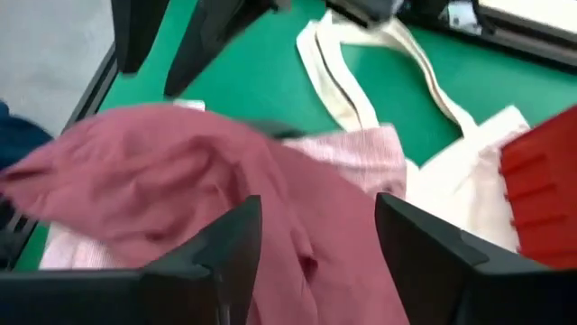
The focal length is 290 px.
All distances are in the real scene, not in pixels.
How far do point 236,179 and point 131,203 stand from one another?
6.3cm

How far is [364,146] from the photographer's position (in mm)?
230

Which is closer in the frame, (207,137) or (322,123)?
(207,137)

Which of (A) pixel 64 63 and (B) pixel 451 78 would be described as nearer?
(B) pixel 451 78

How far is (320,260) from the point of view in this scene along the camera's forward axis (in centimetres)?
17.3

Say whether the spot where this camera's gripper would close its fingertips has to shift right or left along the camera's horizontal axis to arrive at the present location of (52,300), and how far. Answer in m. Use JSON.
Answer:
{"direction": "left", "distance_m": 0.039}

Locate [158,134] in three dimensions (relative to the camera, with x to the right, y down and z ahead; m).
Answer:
(-0.084, -0.018, 0.191)

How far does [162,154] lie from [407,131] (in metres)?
0.284

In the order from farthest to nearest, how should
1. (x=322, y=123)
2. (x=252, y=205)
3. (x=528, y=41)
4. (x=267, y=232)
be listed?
1. (x=528, y=41)
2. (x=322, y=123)
3. (x=267, y=232)
4. (x=252, y=205)

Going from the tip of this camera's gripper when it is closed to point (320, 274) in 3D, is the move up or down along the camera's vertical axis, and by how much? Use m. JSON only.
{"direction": "down", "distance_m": 0.047}

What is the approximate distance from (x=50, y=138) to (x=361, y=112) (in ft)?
1.857

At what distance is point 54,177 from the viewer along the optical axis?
17.8 centimetres

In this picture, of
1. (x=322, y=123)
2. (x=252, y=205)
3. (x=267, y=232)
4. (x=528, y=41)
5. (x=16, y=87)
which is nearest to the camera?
(x=252, y=205)

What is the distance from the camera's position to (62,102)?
3.918 feet

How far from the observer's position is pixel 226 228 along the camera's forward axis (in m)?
0.078

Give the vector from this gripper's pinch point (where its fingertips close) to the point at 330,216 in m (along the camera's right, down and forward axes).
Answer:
(0.017, 0.015, 0.078)

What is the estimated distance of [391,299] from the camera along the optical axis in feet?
0.572

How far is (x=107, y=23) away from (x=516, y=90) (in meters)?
1.636

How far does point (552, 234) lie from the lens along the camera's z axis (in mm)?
288

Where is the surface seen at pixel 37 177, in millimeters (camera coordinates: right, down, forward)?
(-153, 9, 178)

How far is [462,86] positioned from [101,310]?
47.4cm

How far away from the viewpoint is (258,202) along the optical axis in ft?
0.340

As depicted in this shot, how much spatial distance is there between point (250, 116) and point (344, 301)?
22.0 cm

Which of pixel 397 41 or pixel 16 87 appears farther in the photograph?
pixel 16 87

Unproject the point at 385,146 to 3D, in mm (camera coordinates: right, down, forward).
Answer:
(77, -13, 230)

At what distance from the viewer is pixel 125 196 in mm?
173

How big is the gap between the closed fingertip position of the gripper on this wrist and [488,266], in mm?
58
